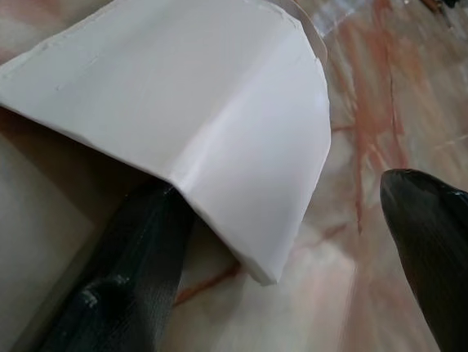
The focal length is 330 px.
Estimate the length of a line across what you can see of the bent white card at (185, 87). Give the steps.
Actual size ~ 10.0 cm
Opposite edges: (85, 18), (319, 178)
Apparent size = sqrt((319 - 85)**2 + (178 - 18)**2) = 283 px
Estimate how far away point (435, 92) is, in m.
0.326
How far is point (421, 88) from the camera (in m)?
0.304
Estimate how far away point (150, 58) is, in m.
0.097
